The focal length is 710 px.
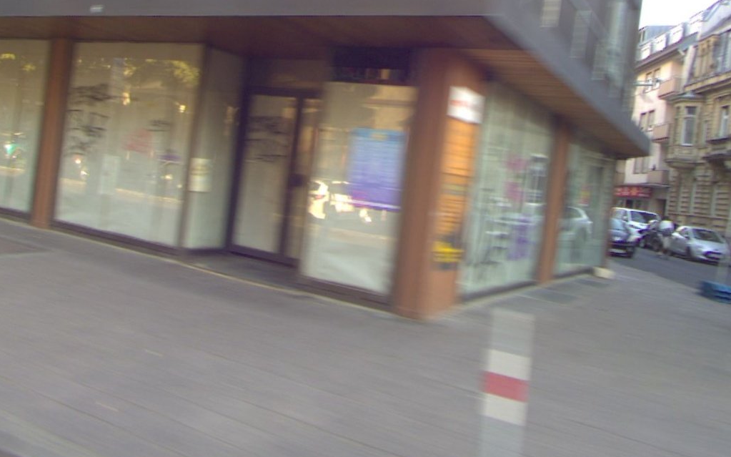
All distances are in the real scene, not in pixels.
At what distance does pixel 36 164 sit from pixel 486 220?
21.7 ft

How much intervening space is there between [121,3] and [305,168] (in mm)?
3054

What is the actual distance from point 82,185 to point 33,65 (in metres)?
2.14

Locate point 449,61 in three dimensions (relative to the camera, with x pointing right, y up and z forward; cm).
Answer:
(86, 167, 731)

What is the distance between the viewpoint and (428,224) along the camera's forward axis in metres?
7.44

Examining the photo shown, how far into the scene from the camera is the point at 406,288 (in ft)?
24.6

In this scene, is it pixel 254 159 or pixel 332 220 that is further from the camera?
pixel 254 159

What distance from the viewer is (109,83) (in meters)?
9.70

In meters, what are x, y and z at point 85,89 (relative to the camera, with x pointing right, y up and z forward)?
(-4.09, 1.94, 9.91)

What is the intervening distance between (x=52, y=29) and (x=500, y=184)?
633 centimetres

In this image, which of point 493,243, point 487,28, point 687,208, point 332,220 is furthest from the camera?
point 687,208

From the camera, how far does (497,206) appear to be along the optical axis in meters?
9.35

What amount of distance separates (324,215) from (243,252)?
2.12 metres

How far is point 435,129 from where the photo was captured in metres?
7.41

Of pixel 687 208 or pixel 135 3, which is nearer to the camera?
pixel 135 3

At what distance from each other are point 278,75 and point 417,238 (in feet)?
11.0

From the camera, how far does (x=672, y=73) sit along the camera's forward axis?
48779 mm

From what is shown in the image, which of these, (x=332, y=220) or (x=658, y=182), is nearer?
(x=332, y=220)

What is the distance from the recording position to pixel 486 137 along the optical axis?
28.6 ft

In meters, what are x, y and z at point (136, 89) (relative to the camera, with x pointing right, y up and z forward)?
(-3.14, 1.83, 9.39)

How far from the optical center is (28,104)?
411 inches

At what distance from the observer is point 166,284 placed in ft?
25.1

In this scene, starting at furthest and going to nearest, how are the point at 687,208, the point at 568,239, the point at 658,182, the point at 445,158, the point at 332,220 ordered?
the point at 658,182 → the point at 687,208 → the point at 568,239 → the point at 332,220 → the point at 445,158
